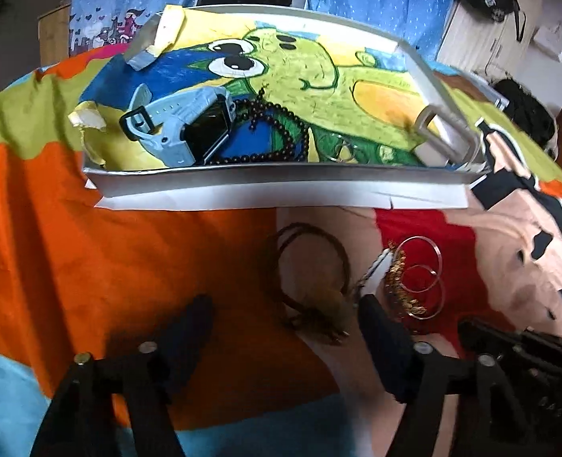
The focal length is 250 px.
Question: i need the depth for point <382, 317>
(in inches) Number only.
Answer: 3.6

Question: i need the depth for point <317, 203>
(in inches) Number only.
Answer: 6.6

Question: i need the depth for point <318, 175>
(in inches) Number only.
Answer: 6.1

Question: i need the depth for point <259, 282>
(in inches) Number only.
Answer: 5.4

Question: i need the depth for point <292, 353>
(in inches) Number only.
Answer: 4.1

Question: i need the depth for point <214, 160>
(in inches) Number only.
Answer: 6.0

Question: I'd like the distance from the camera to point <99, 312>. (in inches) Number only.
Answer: 3.4

